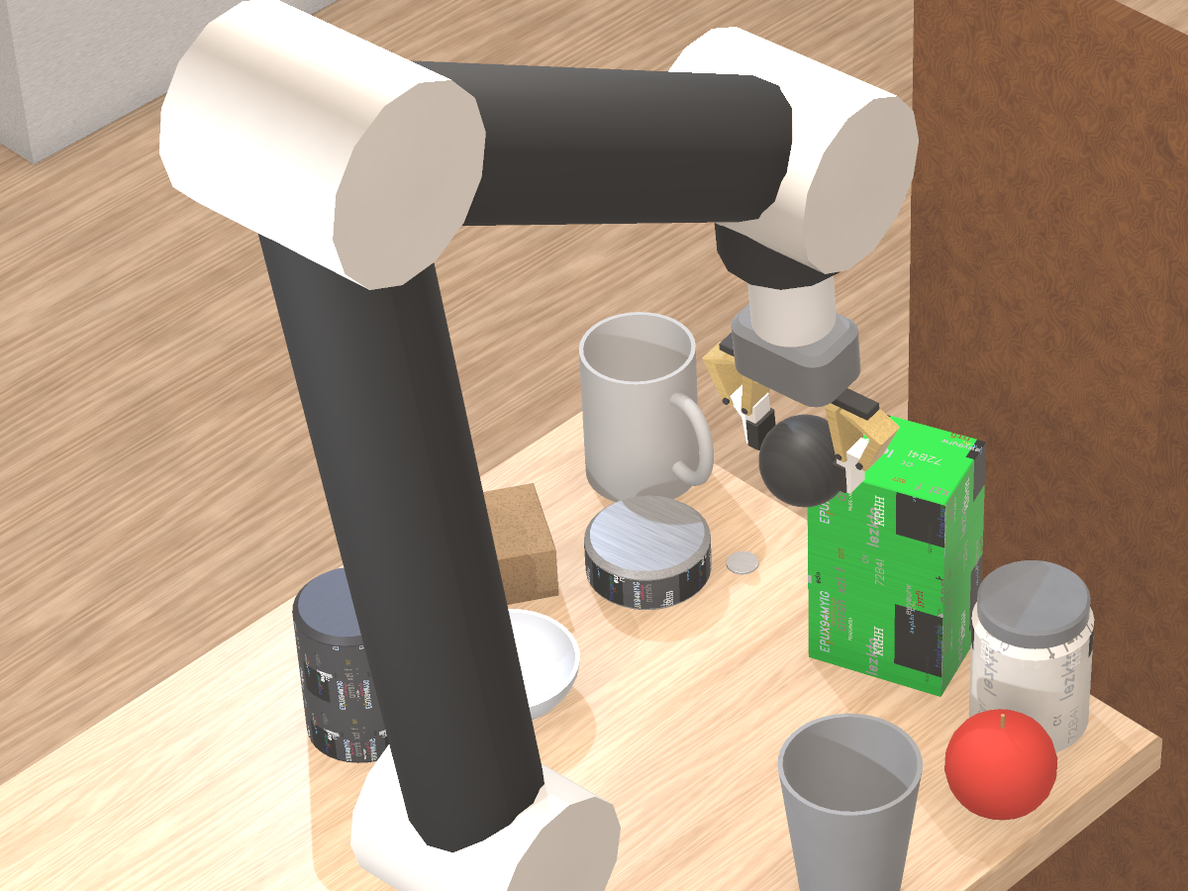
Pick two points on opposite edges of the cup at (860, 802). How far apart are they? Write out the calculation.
Actual span ~ 7.8 cm
Endpoints: (784, 802), (916, 802)
Apparent span = 916 - 784 = 132 px
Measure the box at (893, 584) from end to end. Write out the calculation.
Actual span ~ 17.9 cm
Endpoints: (890, 682), (899, 417)
Apparent span = sqrt((899 - 890)**2 + (682 - 417)**2) = 265 px
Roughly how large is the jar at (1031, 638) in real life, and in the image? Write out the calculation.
Actual span ~ 9.8 cm
Endpoints: (1027, 715), (1036, 560)
Apparent span = sqrt((1036 - 1027)**2 + (715 - 560)**2) = 155 px
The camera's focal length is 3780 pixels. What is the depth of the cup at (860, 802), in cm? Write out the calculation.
Distance from the camera = focal length * actual span / apparent span = 3780 * 7.8 / 132 = 223.4 cm
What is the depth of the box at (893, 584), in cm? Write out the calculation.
Distance from the camera = focal length * actual span / apparent span = 3780 * 17.9 / 265 = 255.3 cm
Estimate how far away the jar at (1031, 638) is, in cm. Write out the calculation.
Distance from the camera = focal length * actual span / apparent span = 3780 * 9.8 / 155 = 239.0 cm
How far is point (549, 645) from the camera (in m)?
2.479
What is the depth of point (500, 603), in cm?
203.4
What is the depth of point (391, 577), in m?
1.975
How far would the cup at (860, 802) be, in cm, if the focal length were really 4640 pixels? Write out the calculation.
Distance from the camera = focal length * actual span / apparent span = 4640 * 7.8 / 132 = 274.2 cm
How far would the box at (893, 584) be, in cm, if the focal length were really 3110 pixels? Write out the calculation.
Distance from the camera = focal length * actual span / apparent span = 3110 * 17.9 / 265 = 210.1 cm
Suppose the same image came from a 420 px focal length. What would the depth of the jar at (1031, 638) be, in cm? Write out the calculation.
Distance from the camera = focal length * actual span / apparent span = 420 * 9.8 / 155 = 26.6 cm
